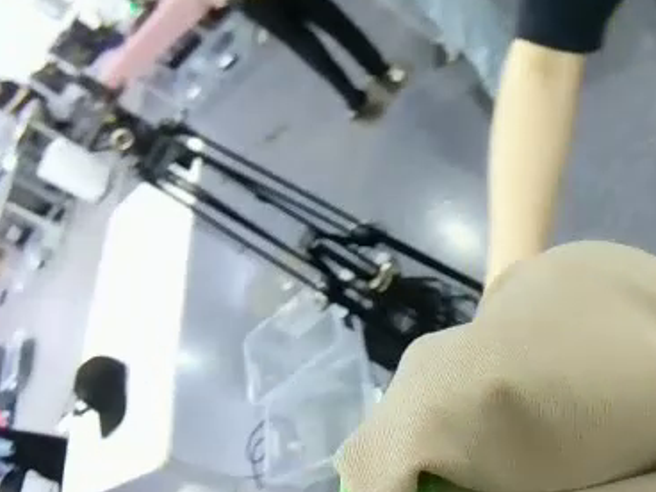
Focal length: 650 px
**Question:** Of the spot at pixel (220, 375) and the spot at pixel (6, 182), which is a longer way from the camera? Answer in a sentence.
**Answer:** The spot at pixel (6, 182) is further away.

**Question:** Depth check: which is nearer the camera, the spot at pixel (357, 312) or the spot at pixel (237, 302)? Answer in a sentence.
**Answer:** Pretty sure it's the spot at pixel (357, 312).

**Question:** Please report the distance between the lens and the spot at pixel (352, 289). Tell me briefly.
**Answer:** 5.2 feet.

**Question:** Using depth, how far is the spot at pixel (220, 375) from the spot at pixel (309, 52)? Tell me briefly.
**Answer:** About 5.0 feet apart.

